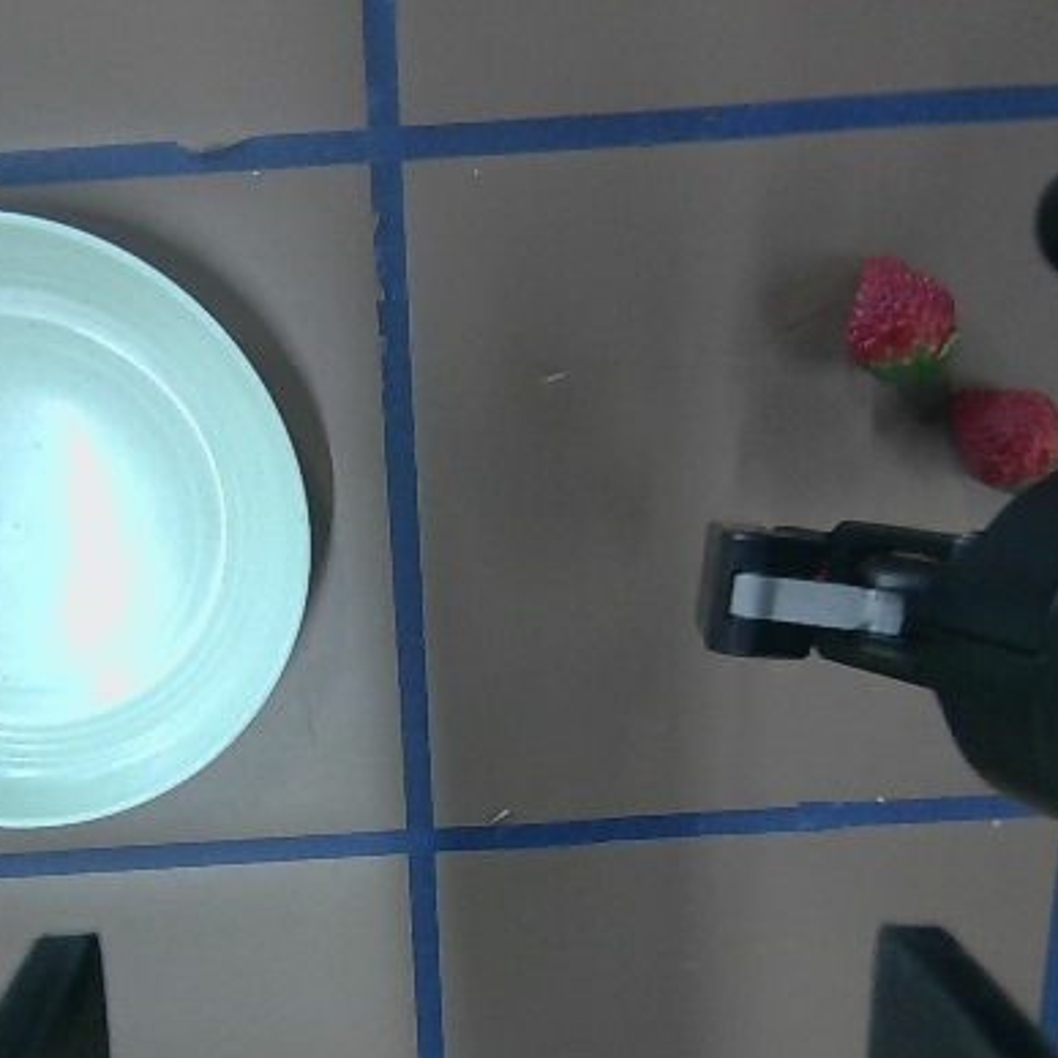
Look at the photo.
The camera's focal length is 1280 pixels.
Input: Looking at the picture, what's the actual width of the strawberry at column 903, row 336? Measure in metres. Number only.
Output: 0.033
